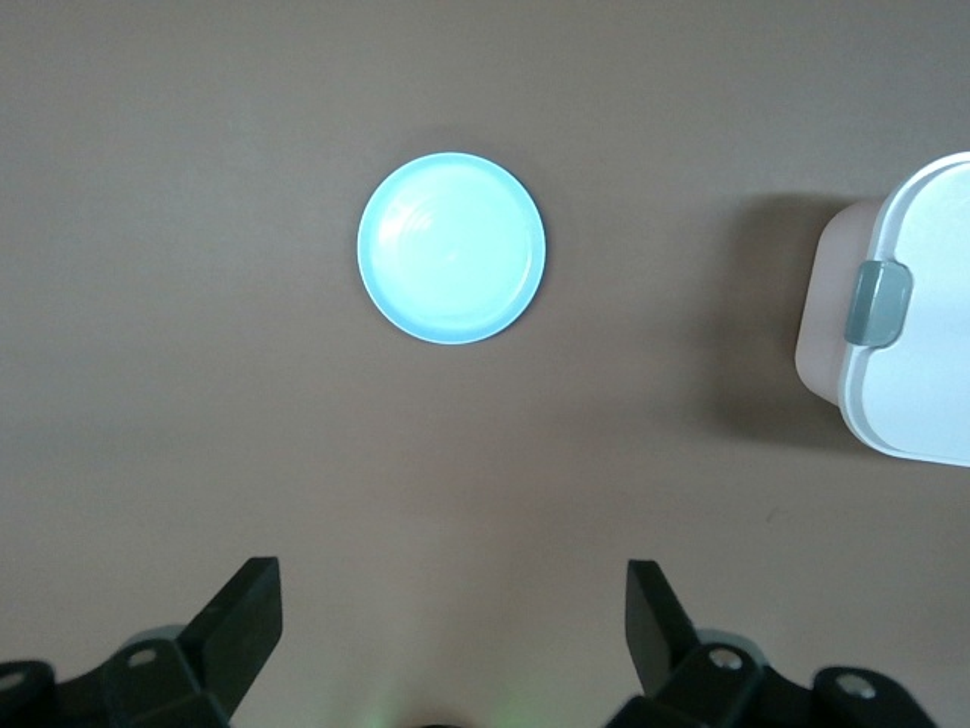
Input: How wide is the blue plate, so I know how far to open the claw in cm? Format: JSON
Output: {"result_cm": 18.6}
